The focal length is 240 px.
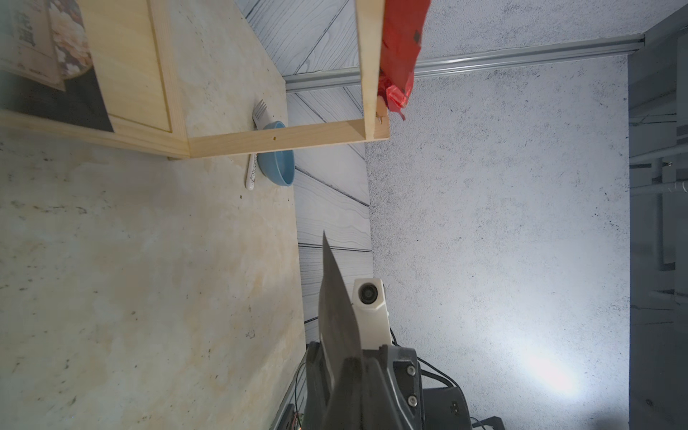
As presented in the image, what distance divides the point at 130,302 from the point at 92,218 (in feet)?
0.212

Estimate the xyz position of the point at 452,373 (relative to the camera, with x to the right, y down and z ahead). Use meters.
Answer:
(0.297, 0.405, 0.718)

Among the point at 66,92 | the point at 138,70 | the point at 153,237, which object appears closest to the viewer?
the point at 66,92

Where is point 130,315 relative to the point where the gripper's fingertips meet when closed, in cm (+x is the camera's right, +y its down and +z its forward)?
(-17.1, 1.3, 9.0)

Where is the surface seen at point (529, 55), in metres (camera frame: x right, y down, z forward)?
(0.434, -0.396, 0.589)

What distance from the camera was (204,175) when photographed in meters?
0.265

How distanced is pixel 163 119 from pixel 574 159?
0.831 meters

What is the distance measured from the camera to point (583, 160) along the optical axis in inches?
23.86

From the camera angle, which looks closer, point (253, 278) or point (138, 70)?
point (138, 70)

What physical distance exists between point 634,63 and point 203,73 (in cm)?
90.8

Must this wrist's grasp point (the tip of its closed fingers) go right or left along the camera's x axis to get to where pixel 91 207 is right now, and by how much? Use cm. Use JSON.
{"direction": "left", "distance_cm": 17.7}

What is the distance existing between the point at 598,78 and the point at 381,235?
25.51 inches

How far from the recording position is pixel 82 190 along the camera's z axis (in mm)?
159

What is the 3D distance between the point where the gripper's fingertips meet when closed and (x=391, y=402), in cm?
2.9

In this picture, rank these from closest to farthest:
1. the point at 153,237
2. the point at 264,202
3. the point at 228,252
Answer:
the point at 153,237
the point at 228,252
the point at 264,202

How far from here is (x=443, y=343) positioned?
716mm

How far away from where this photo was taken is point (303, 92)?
0.620m

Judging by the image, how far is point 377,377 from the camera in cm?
7.9

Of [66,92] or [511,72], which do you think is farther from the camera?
[511,72]

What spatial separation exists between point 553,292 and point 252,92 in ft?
2.685

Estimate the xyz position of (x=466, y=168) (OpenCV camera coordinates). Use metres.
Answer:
(0.315, -0.154, 0.663)

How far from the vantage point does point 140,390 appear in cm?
19.0

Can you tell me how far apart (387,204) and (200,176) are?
53.2 centimetres

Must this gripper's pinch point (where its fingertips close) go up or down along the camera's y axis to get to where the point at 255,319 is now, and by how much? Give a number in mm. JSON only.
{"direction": "down", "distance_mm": 77}

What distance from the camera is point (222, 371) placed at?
0.929 ft

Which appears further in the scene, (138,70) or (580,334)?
(580,334)

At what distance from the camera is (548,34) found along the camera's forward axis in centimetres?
55.3
